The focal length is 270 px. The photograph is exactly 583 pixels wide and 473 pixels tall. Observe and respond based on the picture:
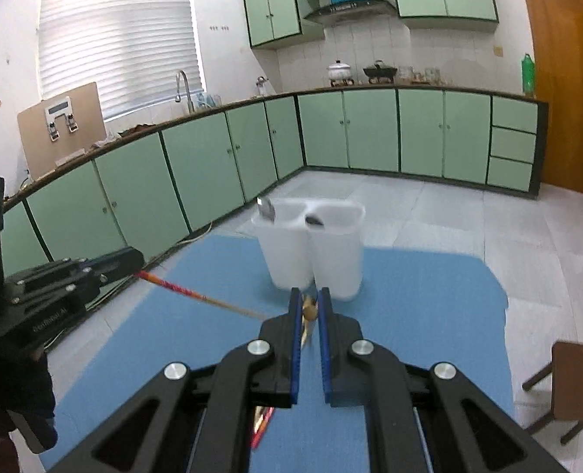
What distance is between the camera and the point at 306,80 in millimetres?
2554

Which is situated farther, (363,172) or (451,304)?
(363,172)

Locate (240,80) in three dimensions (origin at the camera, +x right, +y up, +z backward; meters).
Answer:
(-0.522, 1.532, -2.278)

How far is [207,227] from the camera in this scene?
5.842 feet

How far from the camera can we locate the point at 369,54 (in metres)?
2.028

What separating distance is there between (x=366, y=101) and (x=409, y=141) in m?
0.463

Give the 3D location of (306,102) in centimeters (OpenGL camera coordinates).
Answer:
(12.4, 118.4, -215.7)

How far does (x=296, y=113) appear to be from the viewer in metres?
2.266

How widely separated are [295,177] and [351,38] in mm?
1535

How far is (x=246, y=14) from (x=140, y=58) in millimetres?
1283

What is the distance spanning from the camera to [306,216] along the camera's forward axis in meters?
0.350

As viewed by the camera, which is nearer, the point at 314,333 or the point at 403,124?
the point at 314,333

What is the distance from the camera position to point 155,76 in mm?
1625

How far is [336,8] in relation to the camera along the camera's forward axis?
157.4cm

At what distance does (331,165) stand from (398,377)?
243.3 cm

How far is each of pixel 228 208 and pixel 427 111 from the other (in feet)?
5.284

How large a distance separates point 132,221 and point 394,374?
5.107 ft

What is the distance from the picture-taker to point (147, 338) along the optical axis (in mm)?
360

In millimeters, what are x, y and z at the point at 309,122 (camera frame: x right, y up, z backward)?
(149, 1030, -2257)

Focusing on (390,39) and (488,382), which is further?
(390,39)

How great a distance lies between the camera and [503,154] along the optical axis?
1401 millimetres

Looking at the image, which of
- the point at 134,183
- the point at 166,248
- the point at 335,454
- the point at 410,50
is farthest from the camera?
the point at 410,50

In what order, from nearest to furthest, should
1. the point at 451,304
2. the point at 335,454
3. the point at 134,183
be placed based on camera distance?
1. the point at 335,454
2. the point at 451,304
3. the point at 134,183
